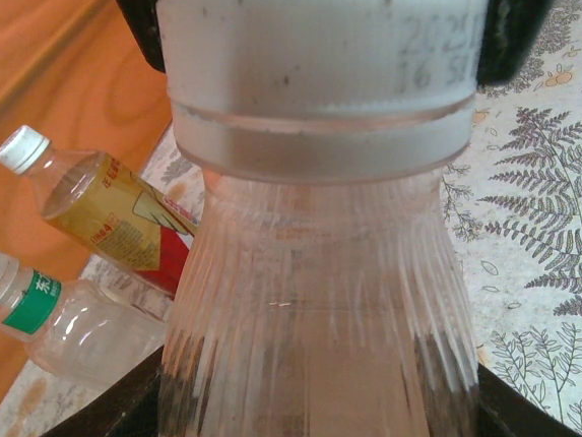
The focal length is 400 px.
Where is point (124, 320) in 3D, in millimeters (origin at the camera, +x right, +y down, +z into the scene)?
(-112, 68, 268)

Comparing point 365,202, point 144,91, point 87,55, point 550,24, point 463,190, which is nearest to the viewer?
point 365,202

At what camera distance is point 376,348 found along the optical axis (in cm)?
6.0

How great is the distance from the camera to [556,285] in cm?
20.0

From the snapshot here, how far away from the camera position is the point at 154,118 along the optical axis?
2.258ft

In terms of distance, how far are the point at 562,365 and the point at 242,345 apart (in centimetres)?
18.5

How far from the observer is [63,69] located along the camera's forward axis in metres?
0.573

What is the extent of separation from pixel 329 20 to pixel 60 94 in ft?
2.092

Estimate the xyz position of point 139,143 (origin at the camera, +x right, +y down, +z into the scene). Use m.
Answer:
(-0.251, -0.124, 0.661)

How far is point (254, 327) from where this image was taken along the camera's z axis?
6.1 cm

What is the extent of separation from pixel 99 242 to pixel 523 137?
30.5 cm

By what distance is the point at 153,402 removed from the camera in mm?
69

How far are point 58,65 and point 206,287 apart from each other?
63.6 centimetres

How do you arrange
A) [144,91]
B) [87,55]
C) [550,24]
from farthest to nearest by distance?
[144,91] → [87,55] → [550,24]

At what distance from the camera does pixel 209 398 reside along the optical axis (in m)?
0.062

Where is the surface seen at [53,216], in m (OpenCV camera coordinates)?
(-0.163, -0.001, 0.274)

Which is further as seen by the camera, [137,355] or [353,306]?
[137,355]

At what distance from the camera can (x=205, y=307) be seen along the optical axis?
0.066m

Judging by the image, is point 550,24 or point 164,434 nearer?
point 164,434

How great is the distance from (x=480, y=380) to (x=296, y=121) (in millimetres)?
54

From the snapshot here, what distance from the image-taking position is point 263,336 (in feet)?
0.199

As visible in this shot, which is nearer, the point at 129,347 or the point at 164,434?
the point at 164,434
